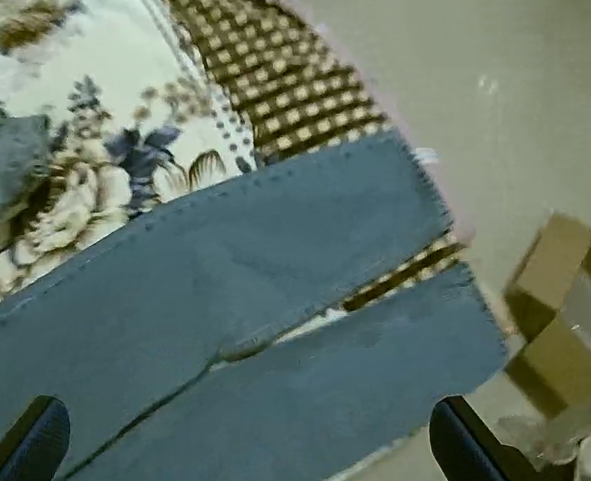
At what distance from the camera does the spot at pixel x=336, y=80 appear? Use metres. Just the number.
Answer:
0.579
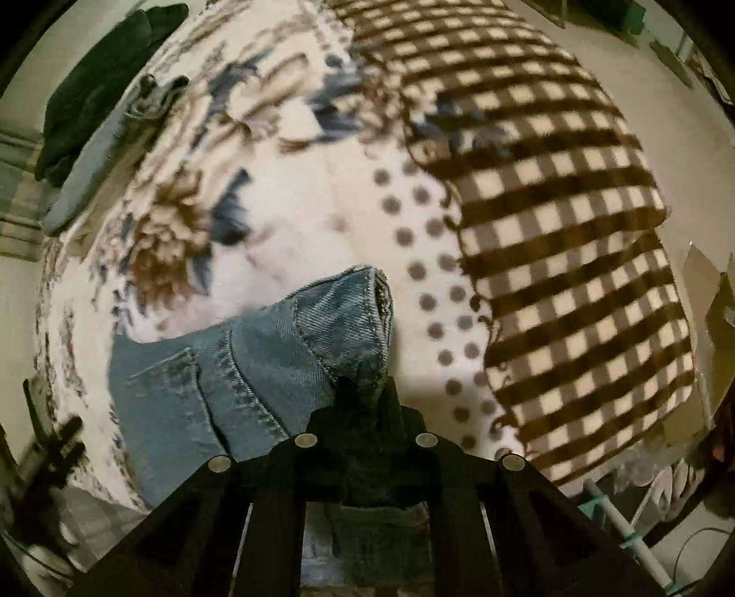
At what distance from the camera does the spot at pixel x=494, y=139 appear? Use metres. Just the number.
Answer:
0.144
